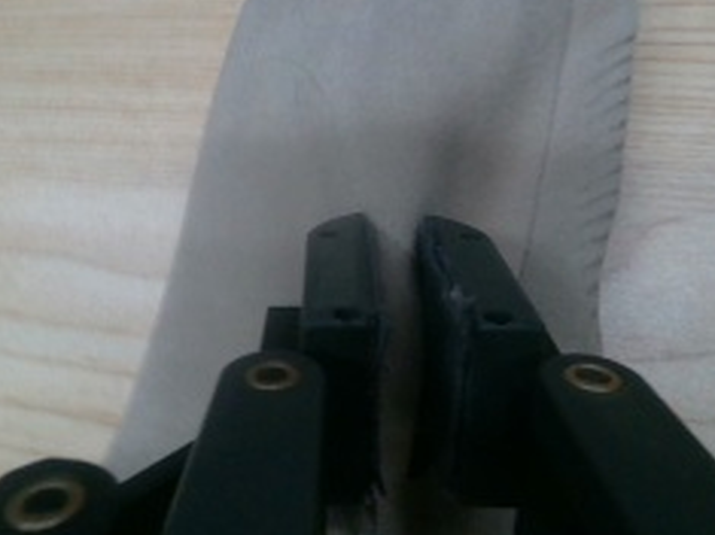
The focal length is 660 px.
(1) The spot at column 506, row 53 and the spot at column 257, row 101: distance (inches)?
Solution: About 1.8 in
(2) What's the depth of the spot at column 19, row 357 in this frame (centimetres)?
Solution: About 12.2 cm
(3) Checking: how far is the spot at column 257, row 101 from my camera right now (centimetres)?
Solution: About 11.9 cm
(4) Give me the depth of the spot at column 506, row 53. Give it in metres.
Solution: About 0.112 m
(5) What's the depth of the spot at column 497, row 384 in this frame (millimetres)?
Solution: About 75 mm
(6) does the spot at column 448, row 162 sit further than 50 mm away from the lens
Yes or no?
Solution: Yes
